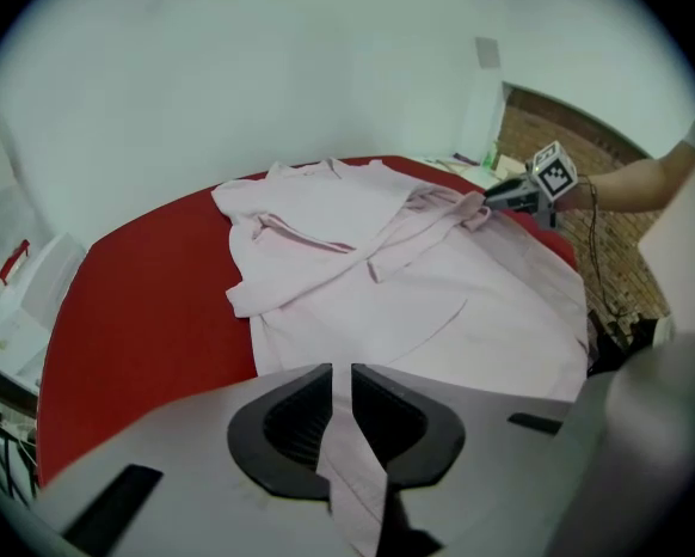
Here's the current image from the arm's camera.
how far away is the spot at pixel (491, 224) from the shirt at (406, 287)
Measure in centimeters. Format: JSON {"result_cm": 29.5}
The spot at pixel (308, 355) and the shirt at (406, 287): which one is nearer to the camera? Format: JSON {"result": "spot at pixel (308, 355)"}
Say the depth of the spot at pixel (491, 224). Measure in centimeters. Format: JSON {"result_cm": 31.1}
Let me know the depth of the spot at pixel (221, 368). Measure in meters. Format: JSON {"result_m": 0.115}
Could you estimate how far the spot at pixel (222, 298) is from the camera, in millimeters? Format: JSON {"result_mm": 160}
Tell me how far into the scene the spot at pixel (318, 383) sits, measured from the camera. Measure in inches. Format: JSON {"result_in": 3.3}
